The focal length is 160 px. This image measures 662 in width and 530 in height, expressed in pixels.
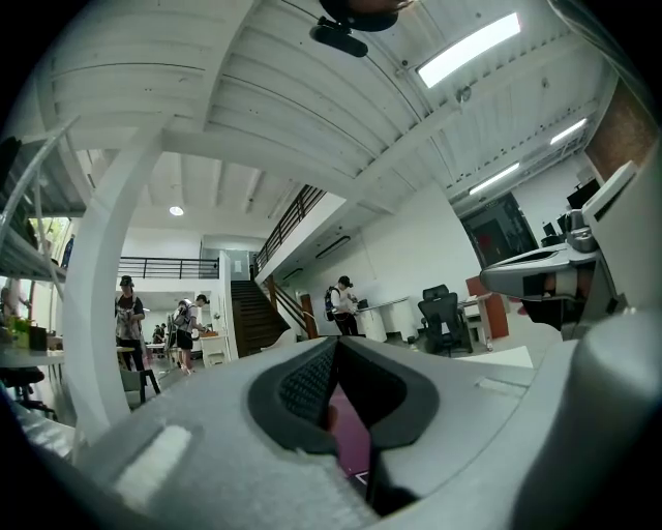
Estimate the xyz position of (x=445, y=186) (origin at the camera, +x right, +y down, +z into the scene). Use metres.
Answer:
(2.335, -1.534, 2.667)

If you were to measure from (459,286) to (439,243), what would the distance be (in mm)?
784

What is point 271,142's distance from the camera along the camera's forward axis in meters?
1.346

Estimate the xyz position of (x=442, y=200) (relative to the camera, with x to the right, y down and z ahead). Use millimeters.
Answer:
(1918, -1059, 2325)

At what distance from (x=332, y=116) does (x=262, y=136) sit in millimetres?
741

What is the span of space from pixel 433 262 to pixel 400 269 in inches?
24.91

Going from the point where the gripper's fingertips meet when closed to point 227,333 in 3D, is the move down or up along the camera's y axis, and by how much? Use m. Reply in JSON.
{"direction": "down", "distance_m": 1.133}

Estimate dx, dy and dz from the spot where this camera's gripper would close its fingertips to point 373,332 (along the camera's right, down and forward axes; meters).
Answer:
(0.757, 1.319, 2.626)

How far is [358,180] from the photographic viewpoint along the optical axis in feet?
7.000

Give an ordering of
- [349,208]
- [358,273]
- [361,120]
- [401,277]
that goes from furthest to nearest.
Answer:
[358,273]
[401,277]
[349,208]
[361,120]

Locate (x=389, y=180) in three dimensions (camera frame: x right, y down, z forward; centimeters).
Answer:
(92.4, -131.5, 232.8)

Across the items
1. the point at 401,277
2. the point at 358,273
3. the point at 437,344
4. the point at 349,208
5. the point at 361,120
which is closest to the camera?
the point at 361,120

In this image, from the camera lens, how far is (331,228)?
333.0cm

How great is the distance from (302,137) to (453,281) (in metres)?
2.927

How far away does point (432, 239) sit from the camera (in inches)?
95.88

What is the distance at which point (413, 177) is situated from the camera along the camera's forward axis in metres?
2.321

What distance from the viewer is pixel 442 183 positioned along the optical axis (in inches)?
100.96

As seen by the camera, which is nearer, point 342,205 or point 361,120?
point 361,120

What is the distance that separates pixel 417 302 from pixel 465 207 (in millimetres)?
2967

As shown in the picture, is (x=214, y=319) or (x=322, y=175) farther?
(x=214, y=319)

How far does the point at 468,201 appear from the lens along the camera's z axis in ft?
9.779

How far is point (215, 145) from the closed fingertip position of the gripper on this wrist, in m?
1.736

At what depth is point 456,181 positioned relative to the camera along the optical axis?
8.319 feet

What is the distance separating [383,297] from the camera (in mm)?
3072

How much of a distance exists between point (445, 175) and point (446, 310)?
241.3cm

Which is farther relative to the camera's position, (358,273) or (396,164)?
(358,273)

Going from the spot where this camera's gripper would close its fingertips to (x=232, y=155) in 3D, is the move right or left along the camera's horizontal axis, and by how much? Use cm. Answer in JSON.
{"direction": "left", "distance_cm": 95.9}
